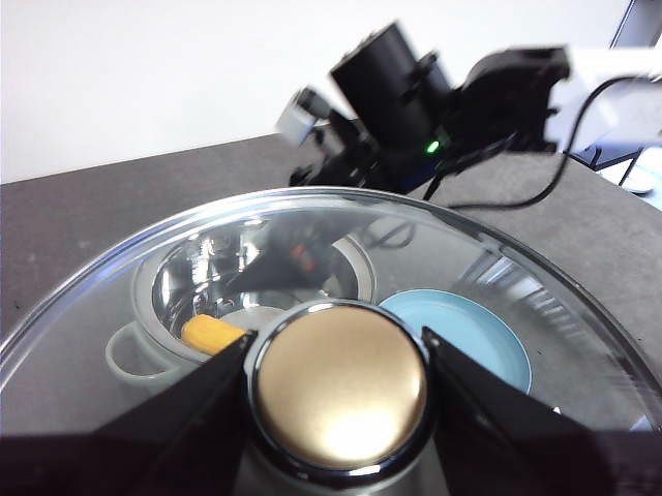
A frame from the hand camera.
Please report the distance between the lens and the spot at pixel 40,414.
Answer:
Approx. 160 millimeters.
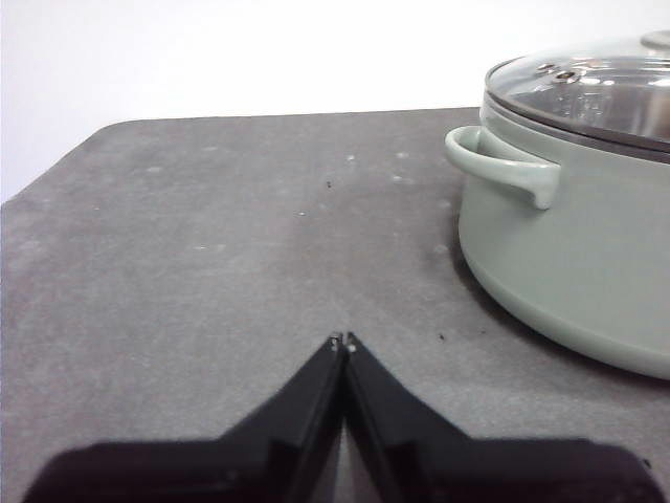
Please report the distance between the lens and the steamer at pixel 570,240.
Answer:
Approx. 245 millimeters.
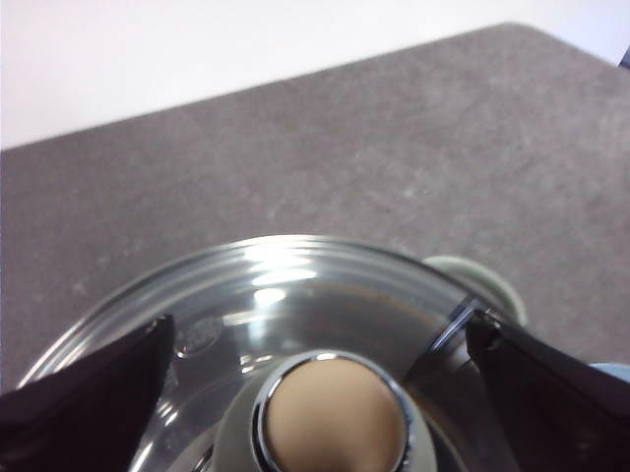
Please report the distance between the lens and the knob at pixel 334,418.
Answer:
Approx. 131 millimeters.
